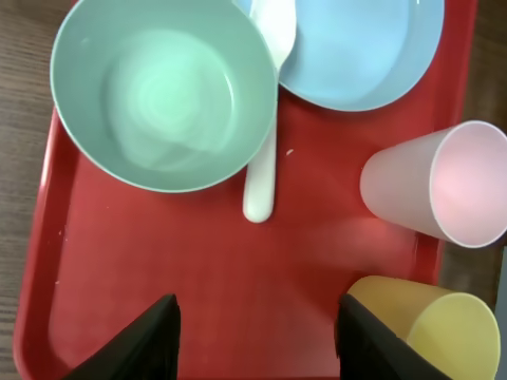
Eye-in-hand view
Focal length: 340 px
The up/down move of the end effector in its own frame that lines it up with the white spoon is 0.076 m up.
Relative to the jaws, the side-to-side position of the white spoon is 0.011 m right.
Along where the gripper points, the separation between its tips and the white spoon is 0.176 m.
